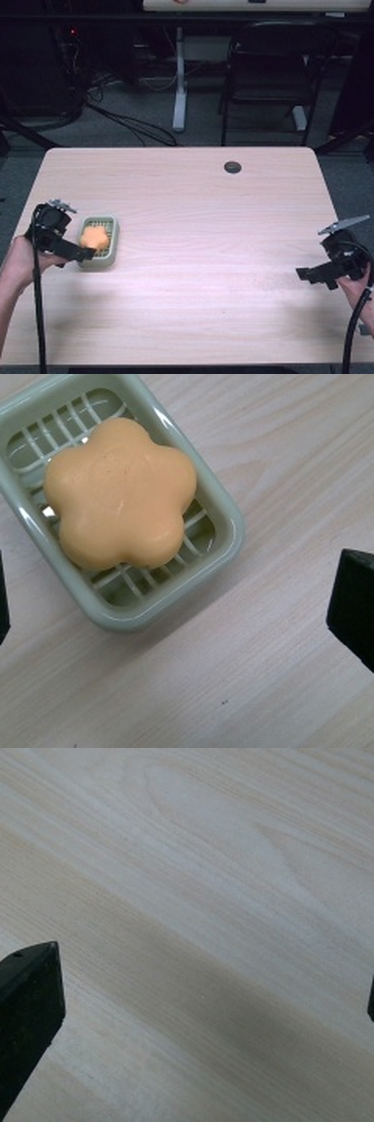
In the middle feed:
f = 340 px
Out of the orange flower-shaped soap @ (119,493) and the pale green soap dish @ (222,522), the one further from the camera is the pale green soap dish.
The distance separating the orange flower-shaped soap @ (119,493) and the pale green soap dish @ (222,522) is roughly 5.1 cm.
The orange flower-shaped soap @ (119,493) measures 6.1 cm across.
